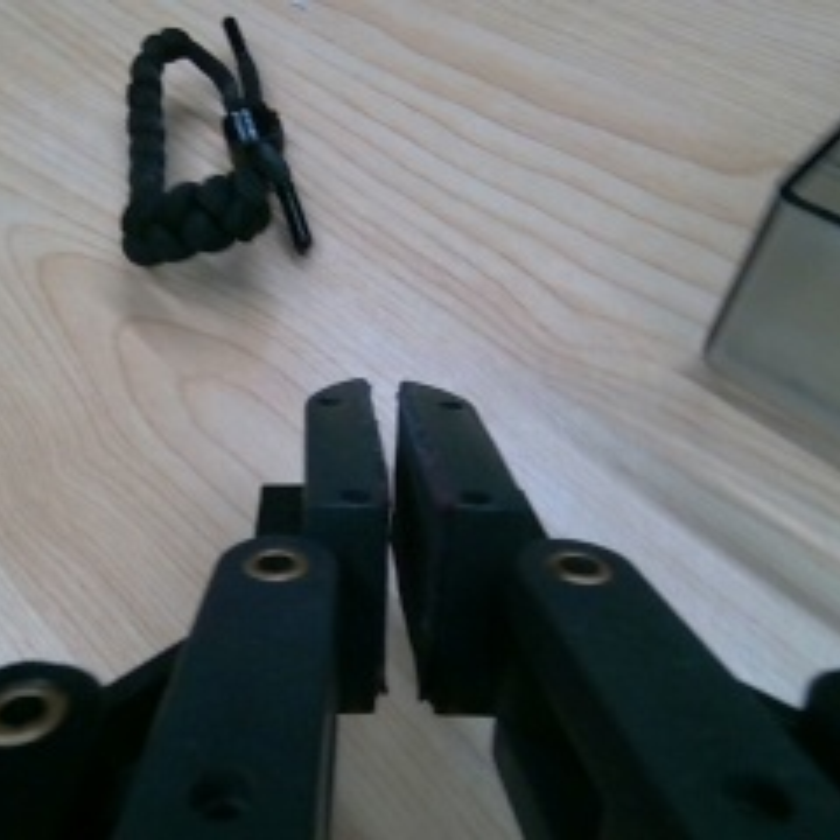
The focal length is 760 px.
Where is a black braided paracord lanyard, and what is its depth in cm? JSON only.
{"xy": [183, 218], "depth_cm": 14.7}
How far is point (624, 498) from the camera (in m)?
0.125
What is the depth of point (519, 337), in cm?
14.6
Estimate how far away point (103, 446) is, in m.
0.140
